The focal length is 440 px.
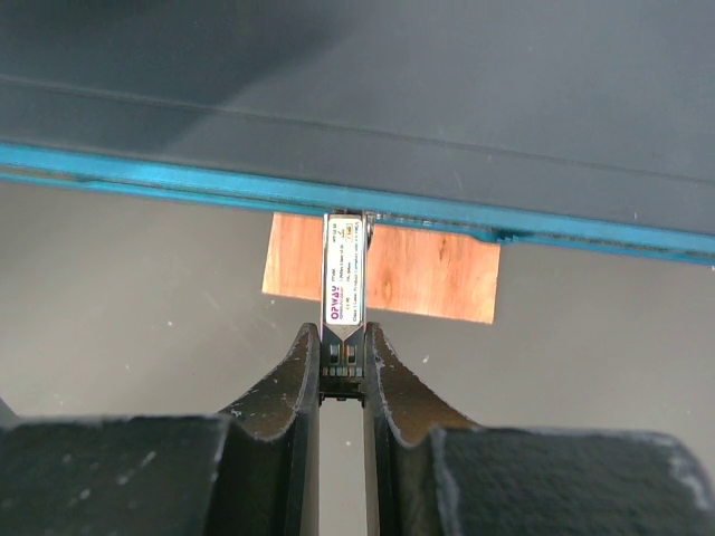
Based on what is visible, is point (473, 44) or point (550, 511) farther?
point (473, 44)

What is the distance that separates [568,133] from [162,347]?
0.371 metres

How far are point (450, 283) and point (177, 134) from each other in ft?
1.121

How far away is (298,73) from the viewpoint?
11.6cm

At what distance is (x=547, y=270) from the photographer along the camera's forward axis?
0.444m

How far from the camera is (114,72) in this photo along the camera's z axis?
11.1 centimetres

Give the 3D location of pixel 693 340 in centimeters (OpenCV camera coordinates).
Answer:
(35.9, 7.3, 46.3)

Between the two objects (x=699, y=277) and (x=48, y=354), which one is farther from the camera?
(x=699, y=277)

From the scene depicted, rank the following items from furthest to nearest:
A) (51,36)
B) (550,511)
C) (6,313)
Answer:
(6,313)
(51,36)
(550,511)

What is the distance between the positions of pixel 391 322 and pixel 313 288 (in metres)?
0.081

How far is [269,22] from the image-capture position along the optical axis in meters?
0.116

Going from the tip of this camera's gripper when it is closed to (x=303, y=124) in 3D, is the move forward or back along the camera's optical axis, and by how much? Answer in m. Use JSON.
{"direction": "back", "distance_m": 0.033}

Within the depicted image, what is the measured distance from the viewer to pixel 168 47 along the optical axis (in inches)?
4.44

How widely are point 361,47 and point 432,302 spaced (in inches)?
12.69

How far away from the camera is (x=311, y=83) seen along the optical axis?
0.117 m

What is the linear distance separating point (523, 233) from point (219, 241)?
1.056 feet

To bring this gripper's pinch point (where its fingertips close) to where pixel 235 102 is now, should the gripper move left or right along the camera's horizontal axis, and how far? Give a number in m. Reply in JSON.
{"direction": "left", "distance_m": 0.028}

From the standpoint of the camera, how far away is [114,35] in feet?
0.365

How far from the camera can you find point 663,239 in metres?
0.127

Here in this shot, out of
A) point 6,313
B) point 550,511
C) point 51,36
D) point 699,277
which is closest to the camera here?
point 550,511

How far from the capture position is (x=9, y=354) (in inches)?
14.67

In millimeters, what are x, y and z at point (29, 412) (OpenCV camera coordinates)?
(-281, 121, 371)

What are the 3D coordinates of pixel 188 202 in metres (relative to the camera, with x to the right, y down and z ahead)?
(-0.156, -0.064, 0.402)

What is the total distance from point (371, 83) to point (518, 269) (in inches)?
14.24

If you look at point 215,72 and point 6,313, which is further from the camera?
point 6,313

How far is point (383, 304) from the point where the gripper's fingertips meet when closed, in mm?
266

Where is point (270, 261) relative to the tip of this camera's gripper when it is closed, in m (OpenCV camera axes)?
(-0.076, -0.029, 0.255)
